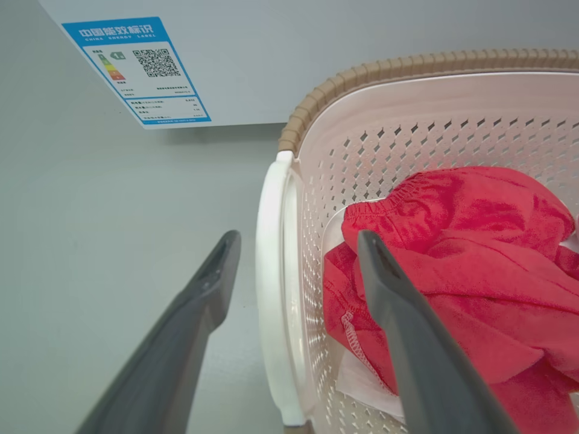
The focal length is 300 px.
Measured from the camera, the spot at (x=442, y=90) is 0.177 m away.
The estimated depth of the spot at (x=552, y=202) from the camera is 0.209 m.
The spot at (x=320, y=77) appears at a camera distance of 0.249 m.
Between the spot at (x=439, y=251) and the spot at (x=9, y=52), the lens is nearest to the spot at (x=439, y=251).
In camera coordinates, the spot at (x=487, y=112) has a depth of 0.191 m.
